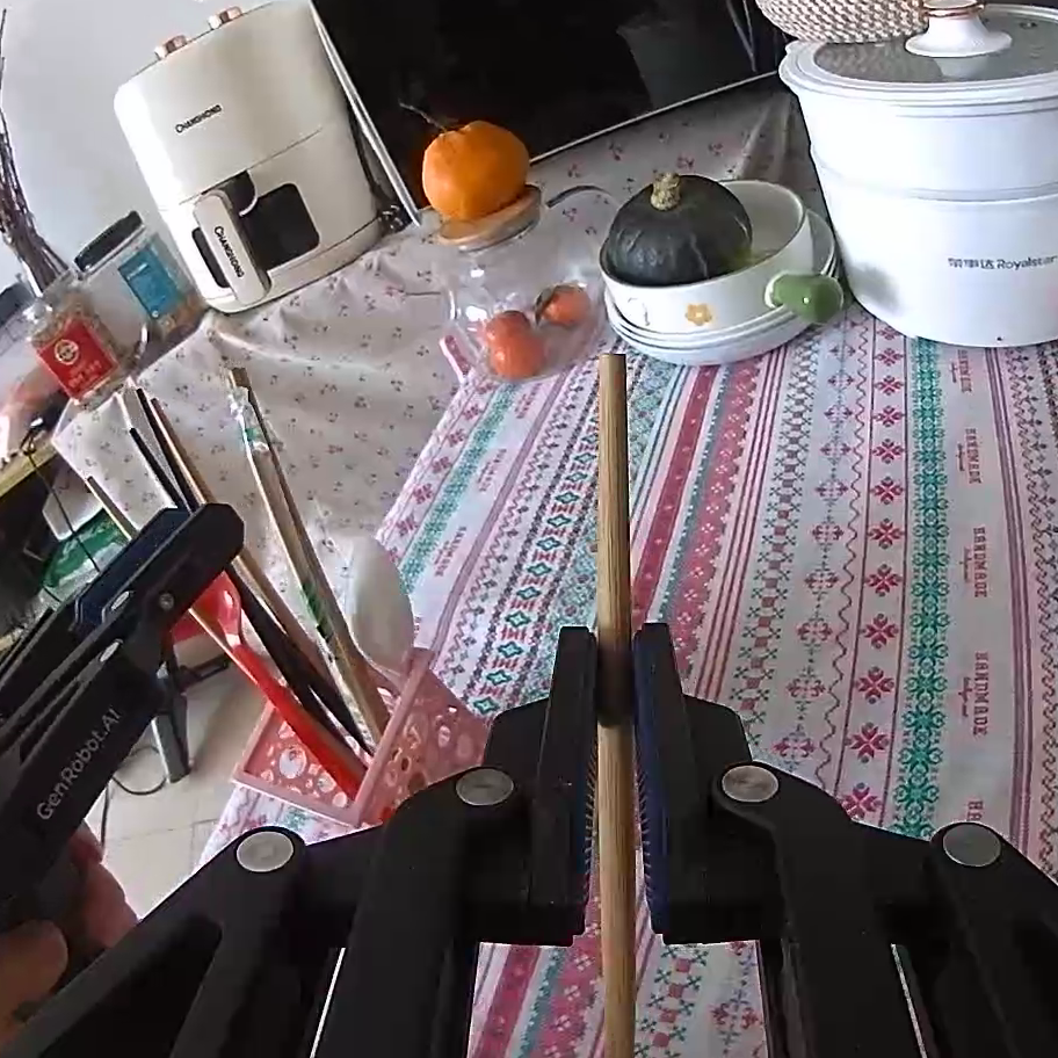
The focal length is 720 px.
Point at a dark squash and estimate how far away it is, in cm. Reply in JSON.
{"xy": [681, 226], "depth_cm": 44.5}
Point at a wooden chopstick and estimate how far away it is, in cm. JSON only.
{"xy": [353, 672], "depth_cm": 26.6}
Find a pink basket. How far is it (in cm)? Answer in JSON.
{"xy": [436, 734], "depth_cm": 26.3}
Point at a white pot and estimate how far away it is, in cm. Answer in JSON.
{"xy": [951, 138], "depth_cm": 30.7}
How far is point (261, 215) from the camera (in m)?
0.600
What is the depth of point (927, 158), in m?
0.325
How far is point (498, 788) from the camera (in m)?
0.079
